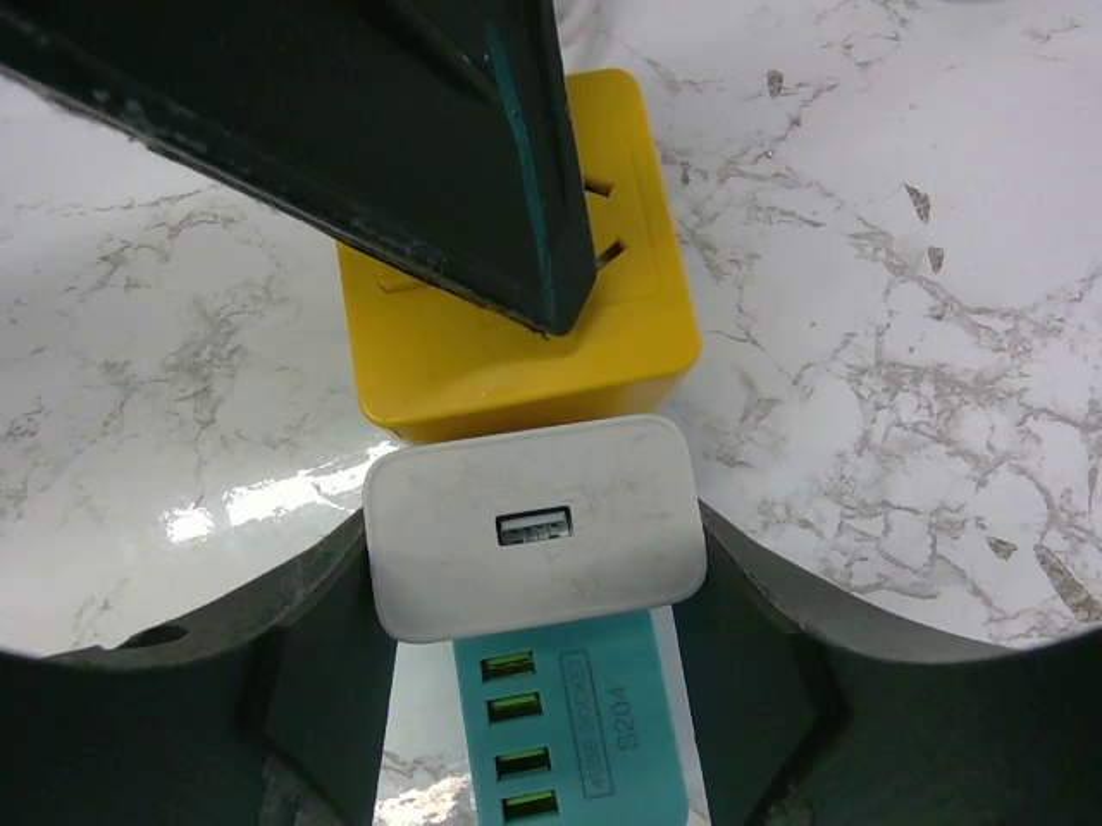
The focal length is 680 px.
Input: Is the white plug broader than 0.06 m?
1) Yes
2) No
Output: 2) No
Input: Relative to the photo, should the teal socket strip be pushed down or up so it arrives at the white plug?
1) up
2) down
Output: 1) up
